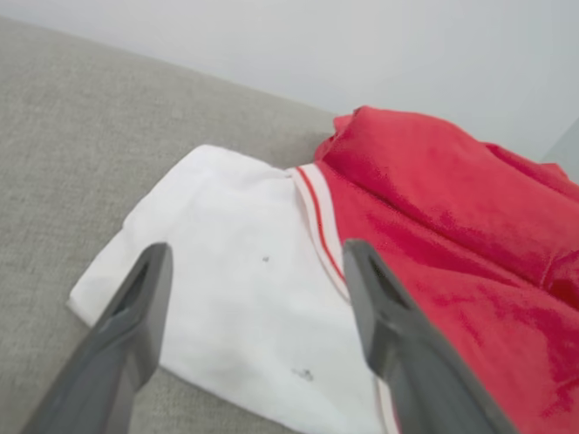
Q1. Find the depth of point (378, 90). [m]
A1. 0.607 meters.

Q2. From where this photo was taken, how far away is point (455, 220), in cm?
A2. 23.8 centimeters.

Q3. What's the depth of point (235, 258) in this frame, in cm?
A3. 19.2 centimeters.

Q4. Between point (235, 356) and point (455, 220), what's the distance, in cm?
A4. 14.1 centimeters.

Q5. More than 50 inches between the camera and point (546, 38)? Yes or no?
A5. No.

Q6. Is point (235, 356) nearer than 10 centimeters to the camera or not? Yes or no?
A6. No.

